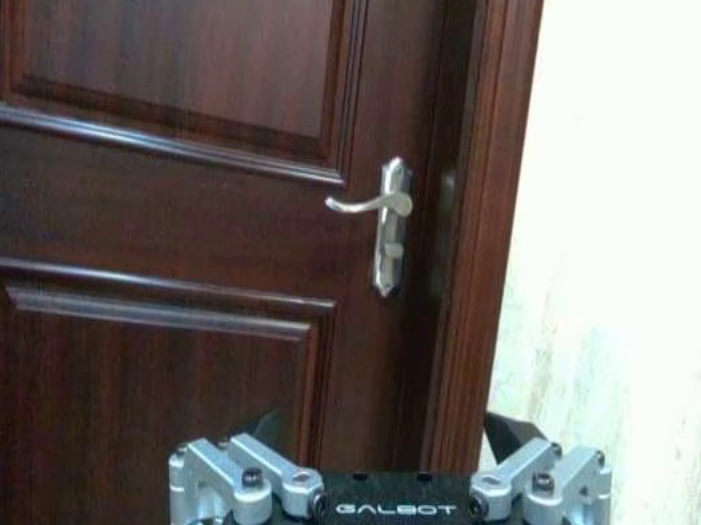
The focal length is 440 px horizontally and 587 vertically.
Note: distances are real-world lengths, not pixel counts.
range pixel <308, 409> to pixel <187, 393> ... 17 cm
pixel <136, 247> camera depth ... 57 cm
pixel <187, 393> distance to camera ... 60 cm
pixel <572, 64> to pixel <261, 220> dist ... 44 cm
